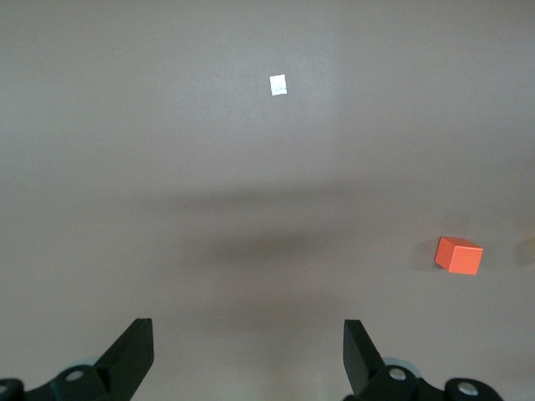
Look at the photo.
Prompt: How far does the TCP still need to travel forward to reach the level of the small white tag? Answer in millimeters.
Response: 374mm.

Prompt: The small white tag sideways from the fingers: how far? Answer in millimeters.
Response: 22mm to the right.

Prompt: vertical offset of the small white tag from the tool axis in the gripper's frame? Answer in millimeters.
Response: 227mm up.

